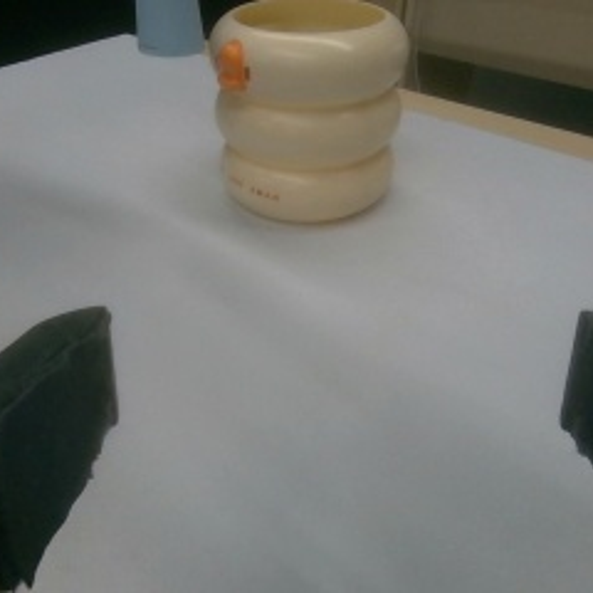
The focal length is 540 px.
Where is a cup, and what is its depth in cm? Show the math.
Location: (310, 109)
Opposite edges: (216, 112), (399, 112)
Size in pixels = 399 - 216 = 183 px
Real size ≈ 9.7 cm
Depth = focal length · real size / size in pixels = 540 · 9.7 / 183 = 28.6 cm
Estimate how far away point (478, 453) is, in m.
0.193
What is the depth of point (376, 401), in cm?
21.1
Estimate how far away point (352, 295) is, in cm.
26.0
